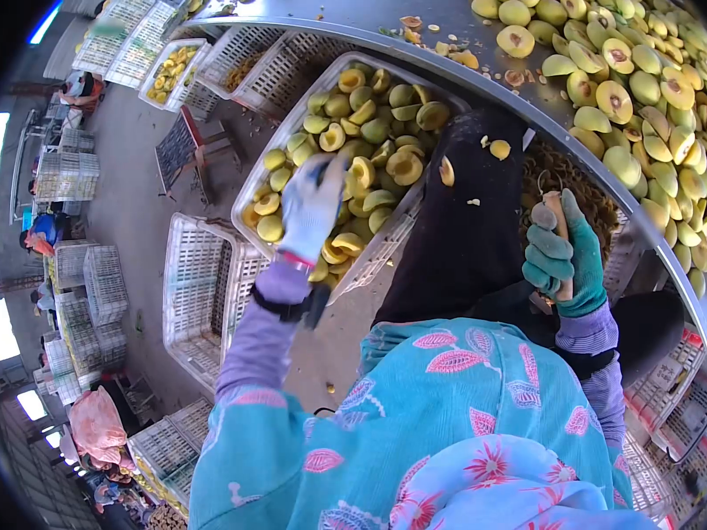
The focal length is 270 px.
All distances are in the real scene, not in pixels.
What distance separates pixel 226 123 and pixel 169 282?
65.7 centimetres

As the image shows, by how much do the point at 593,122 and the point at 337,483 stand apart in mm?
495

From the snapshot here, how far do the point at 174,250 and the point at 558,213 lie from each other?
37.06 inches

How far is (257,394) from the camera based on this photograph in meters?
0.230

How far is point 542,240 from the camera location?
21.6 centimetres

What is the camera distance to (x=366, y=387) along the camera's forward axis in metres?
0.230

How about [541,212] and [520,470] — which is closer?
[520,470]

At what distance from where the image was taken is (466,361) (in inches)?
7.96

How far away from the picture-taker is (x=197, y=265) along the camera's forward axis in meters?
0.851

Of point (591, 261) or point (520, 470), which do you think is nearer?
point (520, 470)

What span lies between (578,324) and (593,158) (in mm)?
217

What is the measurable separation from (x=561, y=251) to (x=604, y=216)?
1.446 feet

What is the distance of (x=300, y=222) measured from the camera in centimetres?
31.0

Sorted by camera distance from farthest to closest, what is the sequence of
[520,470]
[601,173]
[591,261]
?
[601,173] → [591,261] → [520,470]

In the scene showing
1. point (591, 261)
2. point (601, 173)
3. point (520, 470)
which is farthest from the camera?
point (601, 173)

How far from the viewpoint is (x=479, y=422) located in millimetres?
156

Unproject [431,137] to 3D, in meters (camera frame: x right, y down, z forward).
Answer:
(0.153, -0.258, 0.487)

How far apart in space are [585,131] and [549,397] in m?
0.351

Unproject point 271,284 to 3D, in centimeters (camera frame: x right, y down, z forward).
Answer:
(-9.1, 2.1, 29.3)

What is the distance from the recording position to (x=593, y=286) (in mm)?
206

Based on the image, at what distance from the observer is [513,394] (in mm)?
174

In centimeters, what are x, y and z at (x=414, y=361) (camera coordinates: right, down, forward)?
(5.3, 8.4, 22.2)
